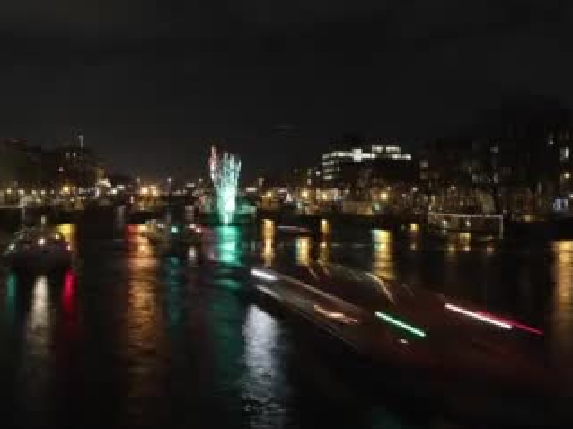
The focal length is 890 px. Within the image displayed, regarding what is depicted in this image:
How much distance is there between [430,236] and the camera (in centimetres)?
6750

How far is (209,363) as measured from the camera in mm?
13780

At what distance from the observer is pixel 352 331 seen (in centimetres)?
1336

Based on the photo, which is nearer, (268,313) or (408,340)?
(408,340)

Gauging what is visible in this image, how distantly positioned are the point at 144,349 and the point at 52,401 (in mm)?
3992

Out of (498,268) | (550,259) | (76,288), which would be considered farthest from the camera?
(550,259)

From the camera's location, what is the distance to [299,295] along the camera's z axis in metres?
16.5

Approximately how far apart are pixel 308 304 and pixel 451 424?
19.6ft

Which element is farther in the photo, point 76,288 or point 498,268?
point 498,268

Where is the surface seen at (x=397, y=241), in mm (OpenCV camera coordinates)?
(7158, 1729, 57870)

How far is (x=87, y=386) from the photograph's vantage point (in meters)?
11.9

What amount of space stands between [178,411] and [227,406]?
66 centimetres

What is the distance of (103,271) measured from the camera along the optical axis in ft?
99.2

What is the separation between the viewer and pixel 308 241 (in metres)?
54.0

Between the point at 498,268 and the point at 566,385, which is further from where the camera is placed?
the point at 498,268

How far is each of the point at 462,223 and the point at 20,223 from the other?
3724cm

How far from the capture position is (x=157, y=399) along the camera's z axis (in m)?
11.3

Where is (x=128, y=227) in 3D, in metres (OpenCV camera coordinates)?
(-12.84, 1.03, 71.31)

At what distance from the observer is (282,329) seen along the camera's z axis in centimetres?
1727

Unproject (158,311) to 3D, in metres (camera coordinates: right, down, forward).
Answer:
(-2.88, 2.19, 19.93)

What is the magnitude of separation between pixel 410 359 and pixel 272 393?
1857 millimetres

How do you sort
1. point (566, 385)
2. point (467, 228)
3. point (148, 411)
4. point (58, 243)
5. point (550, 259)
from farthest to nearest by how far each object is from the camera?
point (467, 228), point (550, 259), point (58, 243), point (566, 385), point (148, 411)

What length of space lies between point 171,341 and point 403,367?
536cm
